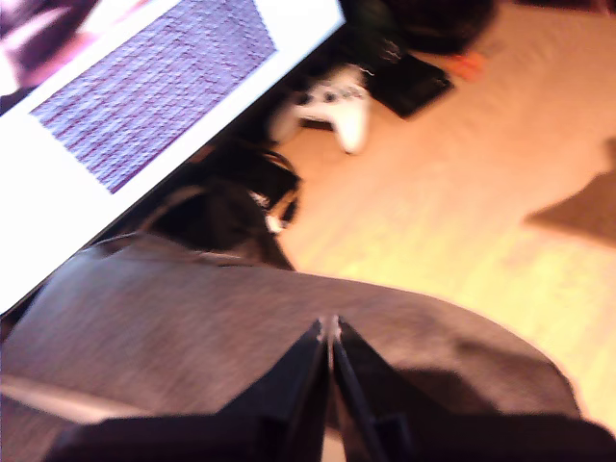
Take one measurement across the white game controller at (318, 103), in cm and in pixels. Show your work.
Actual span ≈ 11.7 cm
Opposite edges: (290, 99), (368, 112)
Apparent span = sqrt((368 - 290)^2 + (112 - 99)^2) = 79 px
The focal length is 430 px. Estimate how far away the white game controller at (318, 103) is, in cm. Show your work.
Depth = focal length * actual span / apparent span = 430 * 11.7 / 79 = 63.7 cm
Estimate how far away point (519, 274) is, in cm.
43.5
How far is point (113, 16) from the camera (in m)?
0.398
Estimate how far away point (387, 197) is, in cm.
53.9
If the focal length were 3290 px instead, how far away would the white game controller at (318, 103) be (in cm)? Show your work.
Depth = focal length * actual span / apparent span = 3290 * 11.7 / 79 = 487.3 cm
